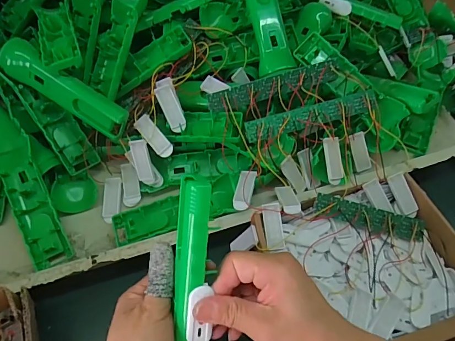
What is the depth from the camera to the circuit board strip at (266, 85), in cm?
46.3
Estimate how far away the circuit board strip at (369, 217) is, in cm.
43.5
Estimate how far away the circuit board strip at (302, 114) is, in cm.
46.2
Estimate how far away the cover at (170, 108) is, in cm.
45.6
